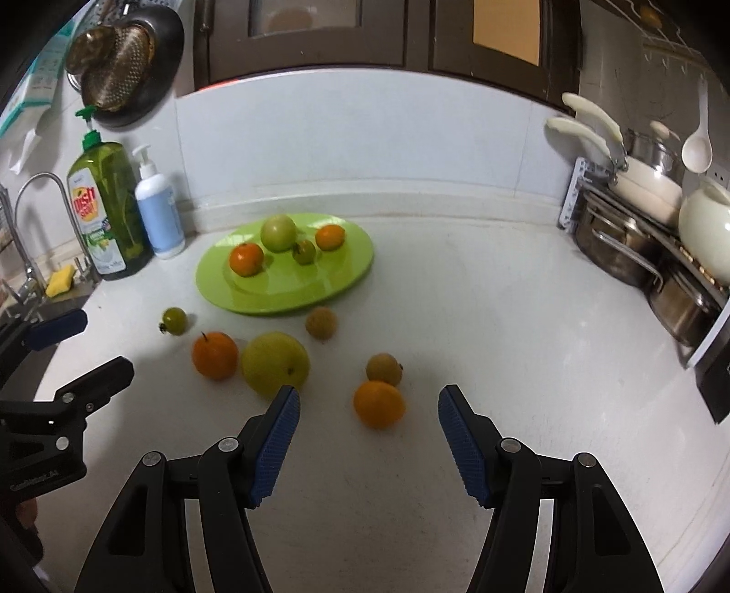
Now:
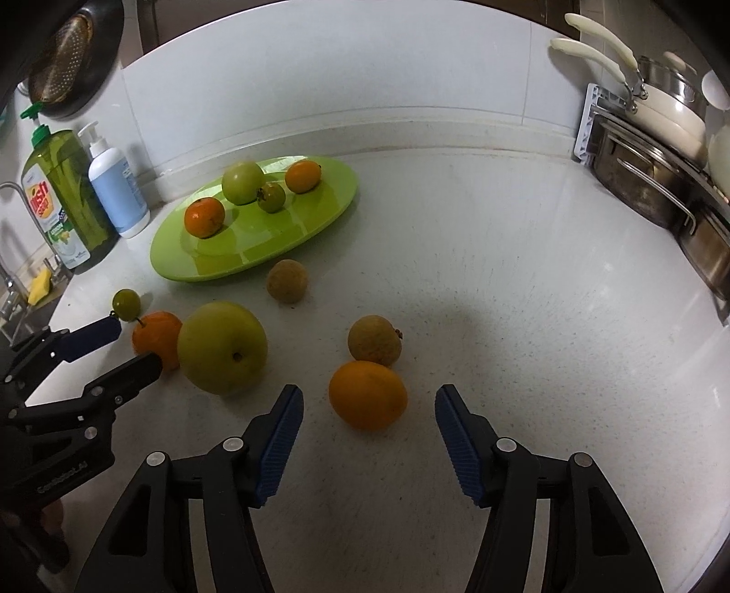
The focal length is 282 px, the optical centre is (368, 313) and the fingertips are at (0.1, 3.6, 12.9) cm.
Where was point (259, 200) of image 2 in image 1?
[294, 252]
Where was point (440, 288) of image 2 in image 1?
[433, 338]
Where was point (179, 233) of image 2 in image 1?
[221, 267]
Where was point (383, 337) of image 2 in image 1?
[390, 367]
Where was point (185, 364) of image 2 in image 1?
[248, 374]
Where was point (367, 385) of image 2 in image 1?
[380, 396]
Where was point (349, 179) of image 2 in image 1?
[367, 245]
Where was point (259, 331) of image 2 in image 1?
[305, 356]
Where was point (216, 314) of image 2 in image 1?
[278, 340]
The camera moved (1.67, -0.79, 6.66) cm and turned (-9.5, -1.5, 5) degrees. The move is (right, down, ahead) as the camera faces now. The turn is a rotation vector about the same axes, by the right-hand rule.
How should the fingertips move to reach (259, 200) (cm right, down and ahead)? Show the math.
Match in image 1: (294, 252)
Lens distortion: too large to triangulate
Depth ≈ 23.5 cm
Right of the camera ≈ -10.2 cm
Down from the camera ≈ -10.7 cm
Offset = (right, down, depth) - fingertips = (-10.2, -10.7, 23.5) - (0.1, 3.6, 12.9) = (-10.3, -14.3, 10.6) cm
Would closing now pinch that exact spot? no
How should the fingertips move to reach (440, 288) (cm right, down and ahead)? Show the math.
Match in image 1: (433, 338)
Lens distortion: small
Corrected for the turn = (433, 338) rotated by (9.5, 1.5, -5) degrees = (441, 285)
Parallax in y = 285 - 288 = -3 px, too small to triangulate
Depth ≈ 18.4 cm
Right of the camera = (x - centre x) · depth / focal length = (440 - 368) · 18.4 / 282 = 4.7 cm
Down from the camera = (y - centre y) · depth / focal length = (288 - 313) · 18.4 / 282 = -1.6 cm
Offset = (right, down, depth) - fingertips = (4.7, -1.6, 18.4) - (0.1, 3.6, 12.9) = (4.6, -5.2, 5.5) cm
Would closing now pinch that exact spot? no
